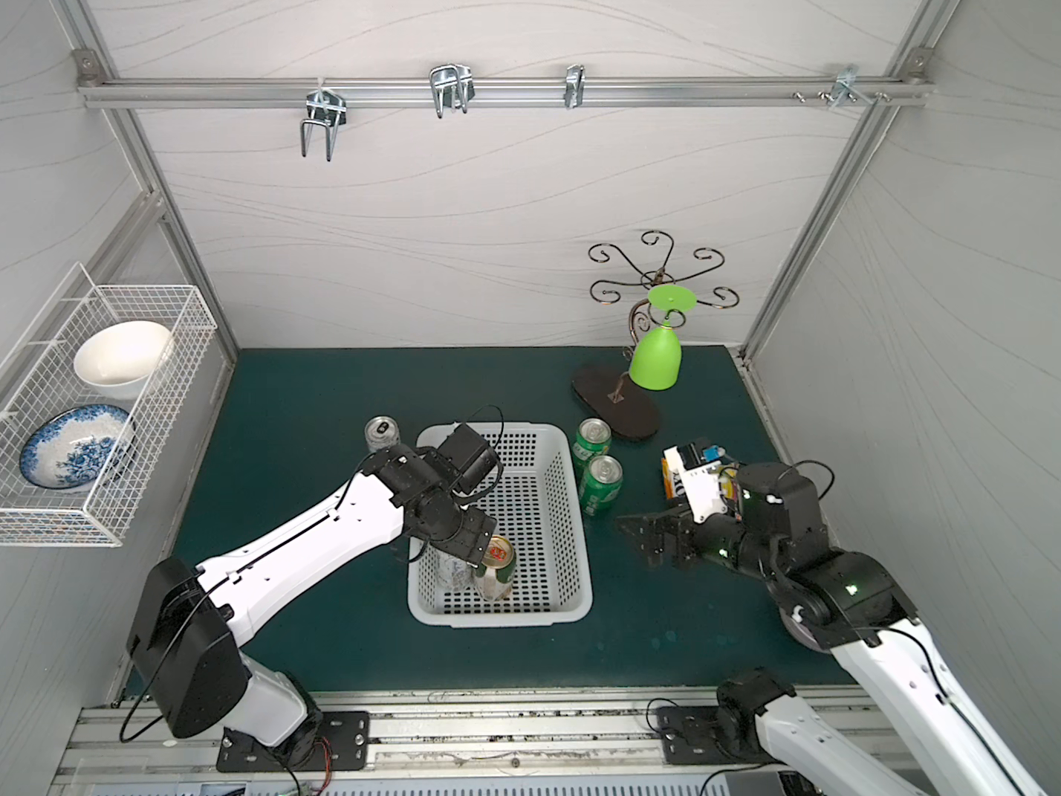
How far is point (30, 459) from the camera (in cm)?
62.0
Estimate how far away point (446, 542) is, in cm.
69.9
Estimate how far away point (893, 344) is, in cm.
86.8
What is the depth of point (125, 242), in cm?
84.7
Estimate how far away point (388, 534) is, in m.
0.536
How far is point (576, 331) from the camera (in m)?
1.252
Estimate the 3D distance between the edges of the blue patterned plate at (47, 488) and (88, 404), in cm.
10.4
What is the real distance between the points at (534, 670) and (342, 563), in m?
0.424
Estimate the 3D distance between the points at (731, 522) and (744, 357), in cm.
79.2
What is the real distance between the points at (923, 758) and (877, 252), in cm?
77.3
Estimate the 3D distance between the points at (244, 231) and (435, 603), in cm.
75.3
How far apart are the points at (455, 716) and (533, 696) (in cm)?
12.2
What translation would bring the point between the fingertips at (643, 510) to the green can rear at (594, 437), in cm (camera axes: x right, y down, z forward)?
-1.4, -8.4, 23.1
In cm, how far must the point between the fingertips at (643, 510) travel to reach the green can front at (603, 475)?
18.3
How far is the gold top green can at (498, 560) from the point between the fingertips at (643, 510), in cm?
22.1
